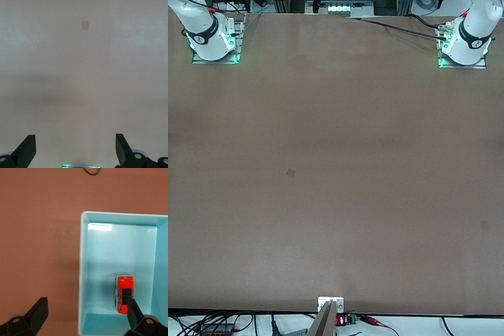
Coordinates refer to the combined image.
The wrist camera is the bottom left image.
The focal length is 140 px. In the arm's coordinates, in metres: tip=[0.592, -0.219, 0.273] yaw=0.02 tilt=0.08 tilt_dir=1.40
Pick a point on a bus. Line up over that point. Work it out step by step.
Bus: pixel (125, 294)
Spot straight below the gripper: (92, 267)
Offset right in the image: about 0.090 m
Offset up in the image: about -0.064 m
Image right, in the arm's axes = (cos(yaw), sin(yaw)) = (cos(0.02), sin(0.02)) = (1.000, 0.020)
Image up, in the arm's axes = (-sin(yaw), cos(yaw)) = (-0.020, 1.000)
Move = offset right * image right + offset up * image up = 0.090 * (1.000, 0.020) + (-0.064) * (-0.020, 1.000) = (0.091, -0.062) m
Goal = tip + move = (0.592, -0.219) + (0.091, -0.062) = (0.683, -0.281) m
Length of the move = sqrt(0.091^2 + (-0.062)^2) = 0.110 m
Lined up to begin with (within 0.02 m)? 0.110 >= 0.02, so no
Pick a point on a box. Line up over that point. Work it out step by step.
Box: pixel (167, 272)
Spot straight below the gripper: (92, 267)
Offset right in the image: about 0.203 m
Offset up in the image: about -0.006 m
Image right, in the arm's axes = (cos(yaw), sin(yaw)) = (cos(0.02), sin(0.02)) = (1.000, 0.020)
Image up, in the arm's axes = (-sin(yaw), cos(yaw)) = (-0.020, 1.000)
Move = offset right * image right + offset up * image up = 0.203 * (1.000, 0.020) + (-0.006) * (-0.020, 1.000) = (0.203, -0.002) m
Goal = tip + move = (0.592, -0.219) + (0.203, -0.002) = (0.795, -0.221) m
Length of the move = sqrt(0.203^2 + (-0.002)^2) = 0.203 m
Lined up to begin with (within 0.02 m)? 0.203 >= 0.02, so no
